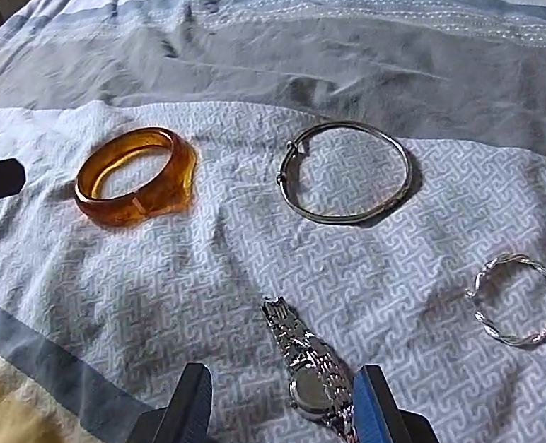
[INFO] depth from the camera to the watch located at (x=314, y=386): 6.0in
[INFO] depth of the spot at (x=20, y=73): 19.4in
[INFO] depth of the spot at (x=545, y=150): 7.7in
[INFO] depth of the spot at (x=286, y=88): 10.6in
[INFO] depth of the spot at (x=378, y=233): 7.5in
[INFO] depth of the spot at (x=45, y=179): 11.1in
